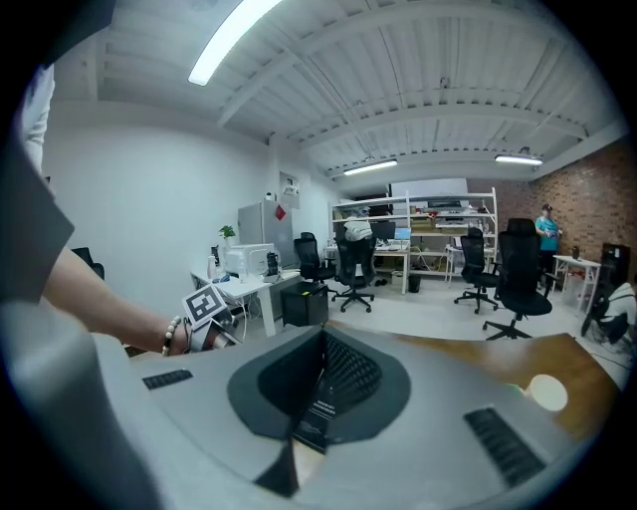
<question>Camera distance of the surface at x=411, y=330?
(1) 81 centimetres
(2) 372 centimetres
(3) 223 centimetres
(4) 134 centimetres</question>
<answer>(4)</answer>
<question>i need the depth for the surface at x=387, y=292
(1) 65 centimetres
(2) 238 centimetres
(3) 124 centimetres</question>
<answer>(2)</answer>
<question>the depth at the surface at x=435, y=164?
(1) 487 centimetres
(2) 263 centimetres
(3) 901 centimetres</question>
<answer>(2)</answer>
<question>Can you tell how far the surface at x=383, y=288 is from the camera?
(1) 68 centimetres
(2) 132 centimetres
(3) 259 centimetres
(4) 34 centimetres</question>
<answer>(3)</answer>
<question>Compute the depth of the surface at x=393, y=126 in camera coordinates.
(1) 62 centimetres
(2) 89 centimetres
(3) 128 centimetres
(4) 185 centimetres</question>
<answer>(4)</answer>
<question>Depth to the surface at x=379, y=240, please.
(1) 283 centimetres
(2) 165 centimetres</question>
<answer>(1)</answer>
